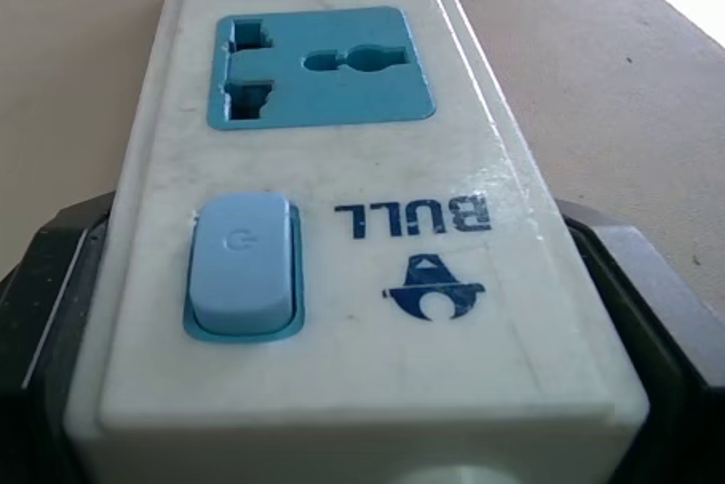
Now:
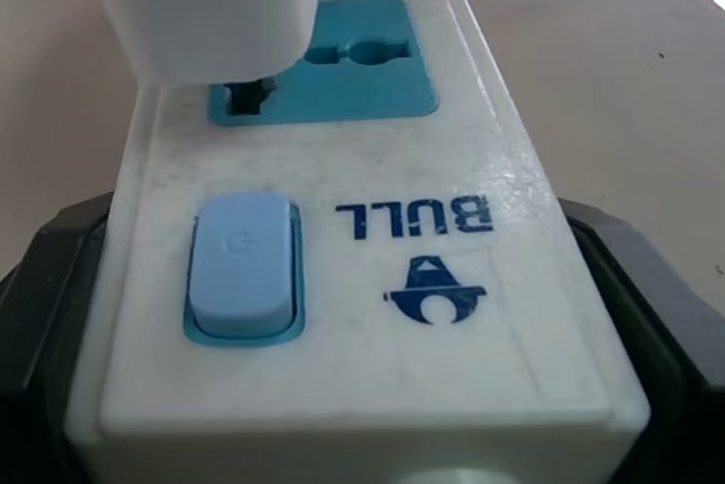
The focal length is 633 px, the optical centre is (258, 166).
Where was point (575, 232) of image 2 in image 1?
on the gripper
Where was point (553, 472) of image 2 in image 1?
on the gripper
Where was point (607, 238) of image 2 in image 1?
on the gripper
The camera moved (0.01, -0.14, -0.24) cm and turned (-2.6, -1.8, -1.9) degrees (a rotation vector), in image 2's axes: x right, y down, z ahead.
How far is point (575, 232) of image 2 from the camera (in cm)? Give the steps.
Match in image 1: it moves with the camera, so can't triangulate
Estimated depth ≈ 7.8 cm
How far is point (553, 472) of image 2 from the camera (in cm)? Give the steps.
Match in image 1: it moves with the camera, so can't triangulate
Estimated depth ≈ 6.1 cm
